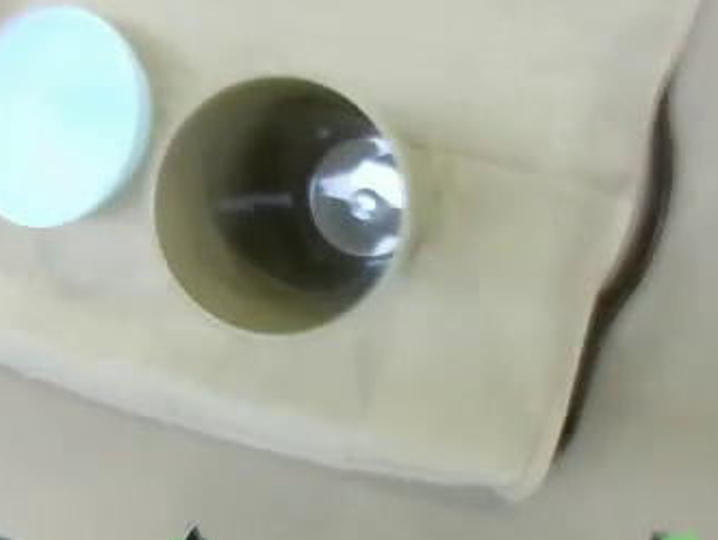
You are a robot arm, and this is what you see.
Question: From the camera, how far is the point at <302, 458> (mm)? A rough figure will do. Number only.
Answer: 430

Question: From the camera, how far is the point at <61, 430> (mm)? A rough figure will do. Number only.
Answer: 463

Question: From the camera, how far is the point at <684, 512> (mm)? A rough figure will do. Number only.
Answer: 387

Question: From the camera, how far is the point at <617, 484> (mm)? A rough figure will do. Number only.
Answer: 393

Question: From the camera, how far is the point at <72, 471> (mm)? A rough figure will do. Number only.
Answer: 465

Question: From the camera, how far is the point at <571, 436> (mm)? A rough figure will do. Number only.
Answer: 396

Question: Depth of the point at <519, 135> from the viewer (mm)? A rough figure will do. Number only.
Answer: 375

